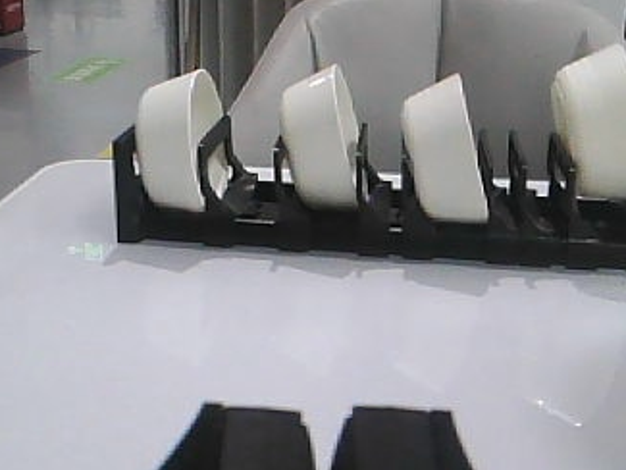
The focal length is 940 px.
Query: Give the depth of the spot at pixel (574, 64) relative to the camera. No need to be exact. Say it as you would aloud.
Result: seventy-one centimetres
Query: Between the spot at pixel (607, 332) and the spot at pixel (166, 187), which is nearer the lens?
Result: the spot at pixel (607, 332)
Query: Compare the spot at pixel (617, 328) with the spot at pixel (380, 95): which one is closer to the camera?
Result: the spot at pixel (617, 328)
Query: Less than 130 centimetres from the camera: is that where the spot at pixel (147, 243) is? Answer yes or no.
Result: yes
